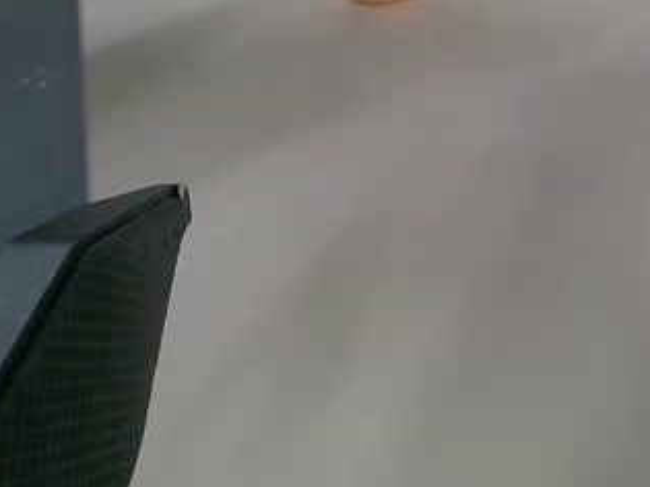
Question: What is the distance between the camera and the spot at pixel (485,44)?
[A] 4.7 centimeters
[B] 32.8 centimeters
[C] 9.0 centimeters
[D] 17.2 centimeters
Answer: B

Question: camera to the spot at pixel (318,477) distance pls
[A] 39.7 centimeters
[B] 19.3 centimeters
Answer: B

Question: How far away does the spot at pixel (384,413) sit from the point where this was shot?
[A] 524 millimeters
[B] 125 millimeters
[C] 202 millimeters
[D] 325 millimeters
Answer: C

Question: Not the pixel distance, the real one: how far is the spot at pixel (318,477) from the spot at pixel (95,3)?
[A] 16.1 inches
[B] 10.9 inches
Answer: B

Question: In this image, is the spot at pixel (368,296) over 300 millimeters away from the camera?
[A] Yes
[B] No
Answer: B

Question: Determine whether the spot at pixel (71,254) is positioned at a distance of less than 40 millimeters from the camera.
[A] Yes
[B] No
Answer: B

